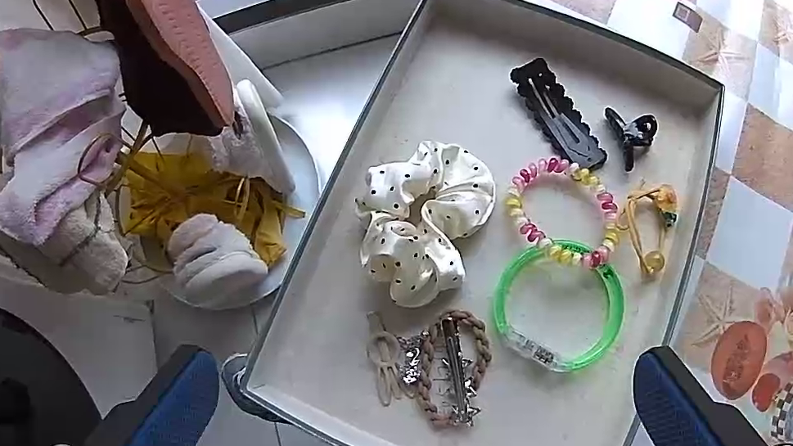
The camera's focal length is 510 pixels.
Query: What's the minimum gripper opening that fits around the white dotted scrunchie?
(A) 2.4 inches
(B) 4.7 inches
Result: A
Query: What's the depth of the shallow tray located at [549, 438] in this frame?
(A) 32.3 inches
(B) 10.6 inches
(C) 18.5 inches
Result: B
